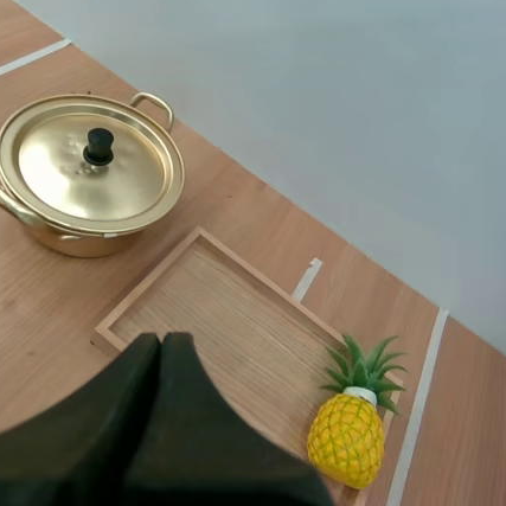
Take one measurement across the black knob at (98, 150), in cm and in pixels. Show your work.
Actual size: about 3.4 cm
Edges: (98, 128), (98, 166)
Size in the image = 166 - 128 = 38 px
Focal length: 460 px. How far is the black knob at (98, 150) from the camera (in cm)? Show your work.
Depth = focal length * actual size / size in the image = 460 * 3.4 / 38 = 41.2 cm
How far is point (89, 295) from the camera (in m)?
0.422
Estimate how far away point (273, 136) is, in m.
0.553
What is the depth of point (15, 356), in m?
0.368
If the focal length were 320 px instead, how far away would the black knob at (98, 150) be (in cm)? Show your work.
Depth = focal length * actual size / size in the image = 320 * 3.4 / 38 = 28.6 cm
